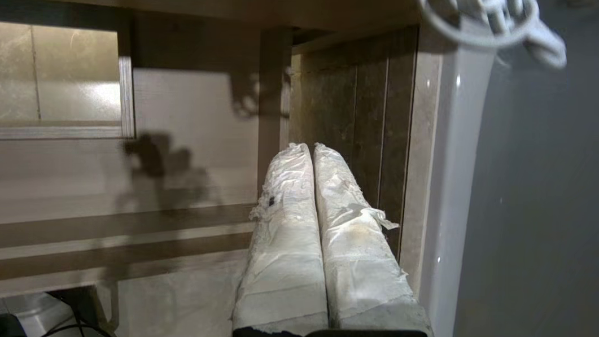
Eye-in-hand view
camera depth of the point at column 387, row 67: 22.3 in.
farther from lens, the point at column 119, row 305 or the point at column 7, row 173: The point at column 119, row 305.
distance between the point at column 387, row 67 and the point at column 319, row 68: 8.3 in.
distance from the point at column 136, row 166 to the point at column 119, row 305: 19.1 in.
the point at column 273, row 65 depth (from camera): 26.7 in.
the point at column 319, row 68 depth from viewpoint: 29.5 in.
